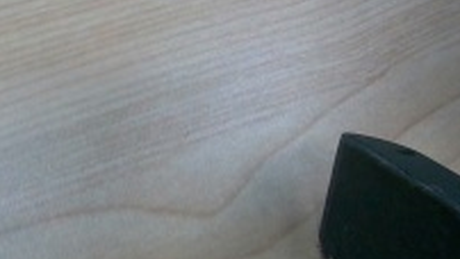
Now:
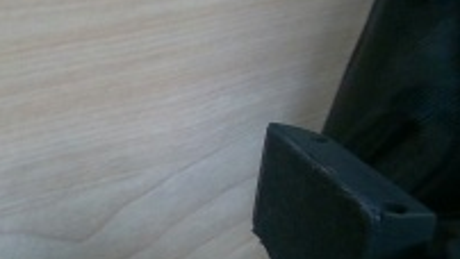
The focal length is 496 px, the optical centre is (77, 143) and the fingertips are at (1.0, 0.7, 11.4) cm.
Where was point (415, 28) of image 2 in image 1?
out of view
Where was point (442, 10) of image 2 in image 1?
out of view
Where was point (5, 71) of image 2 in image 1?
out of view
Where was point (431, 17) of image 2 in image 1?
out of view
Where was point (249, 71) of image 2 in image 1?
out of view
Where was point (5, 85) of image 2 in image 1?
[72, 0]
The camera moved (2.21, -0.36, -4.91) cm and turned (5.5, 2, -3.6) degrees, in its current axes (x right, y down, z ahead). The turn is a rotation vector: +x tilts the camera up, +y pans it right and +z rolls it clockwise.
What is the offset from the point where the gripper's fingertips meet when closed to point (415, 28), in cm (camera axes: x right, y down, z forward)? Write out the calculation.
In image 1: out of view, so can't triangulate
Estimated depth ≈ 12.4 cm
Right of the camera = (x - centre x) · depth / focal length = (415 - 77) · 12.4 / 496 = 8.4 cm
Down from the camera = (y - centre y) · depth / focal length = (28 - 143) · 12.4 / 496 = -2.9 cm
Offset = (right, down, depth) - fingertips = (8.4, -2.9, 12.4) - (1.0, 0.7, 11.4) = (7.4, -3.6, 1.0) cm
Between the fingers? no
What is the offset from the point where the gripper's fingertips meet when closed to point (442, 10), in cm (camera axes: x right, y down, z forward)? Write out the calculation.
In image 1: out of view, so can't triangulate
Estimated depth ≈ 12.0 cm
Right of the camera = (x - centre x) · depth / focal length = (442 - 77) · 12.0 / 496 = 8.8 cm
Down from the camera = (y - centre y) · depth / focal length = (10 - 143) · 12.0 / 496 = -3.2 cm
Offset = (right, down, depth) - fingertips = (8.8, -3.2, 12.0) - (1.0, 0.7, 11.4) = (7.8, -3.9, 0.6) cm
Between the fingers? no
